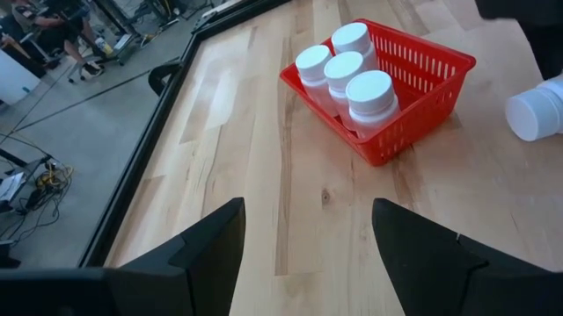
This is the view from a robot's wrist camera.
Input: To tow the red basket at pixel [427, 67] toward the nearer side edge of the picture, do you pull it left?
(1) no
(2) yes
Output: (1) no
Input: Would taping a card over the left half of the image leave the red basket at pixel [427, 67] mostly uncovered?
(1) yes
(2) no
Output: (1) yes
